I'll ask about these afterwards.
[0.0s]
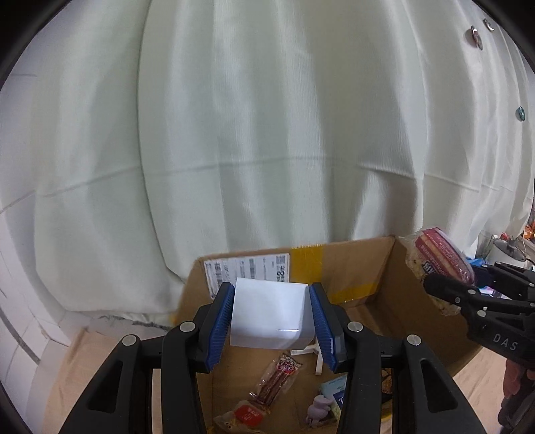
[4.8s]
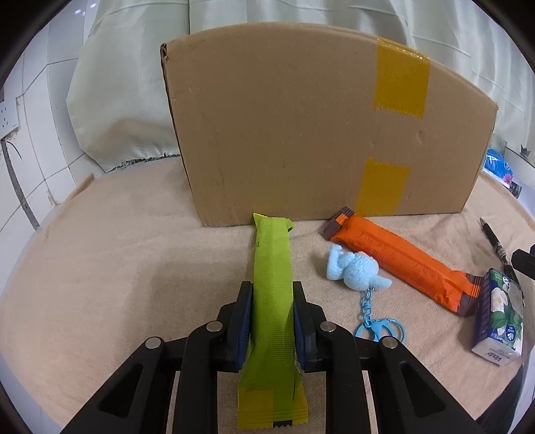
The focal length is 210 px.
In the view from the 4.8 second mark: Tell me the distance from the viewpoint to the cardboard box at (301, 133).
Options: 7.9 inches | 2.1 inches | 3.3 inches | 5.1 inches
5.1 inches

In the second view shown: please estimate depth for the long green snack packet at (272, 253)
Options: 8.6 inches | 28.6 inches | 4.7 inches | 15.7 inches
4.7 inches

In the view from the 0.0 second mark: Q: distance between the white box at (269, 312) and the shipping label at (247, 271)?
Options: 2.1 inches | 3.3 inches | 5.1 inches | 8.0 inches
8.0 inches

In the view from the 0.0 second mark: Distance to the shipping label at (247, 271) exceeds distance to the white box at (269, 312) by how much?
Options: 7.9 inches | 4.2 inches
7.9 inches

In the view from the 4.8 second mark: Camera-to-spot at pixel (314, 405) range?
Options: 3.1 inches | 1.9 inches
3.1 inches

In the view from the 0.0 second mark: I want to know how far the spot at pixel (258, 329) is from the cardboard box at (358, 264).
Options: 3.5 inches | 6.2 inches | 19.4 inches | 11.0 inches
11.0 inches

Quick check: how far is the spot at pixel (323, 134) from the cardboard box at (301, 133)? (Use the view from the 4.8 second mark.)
0.6 inches

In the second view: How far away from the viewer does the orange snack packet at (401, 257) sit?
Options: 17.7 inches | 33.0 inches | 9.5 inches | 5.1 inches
5.1 inches

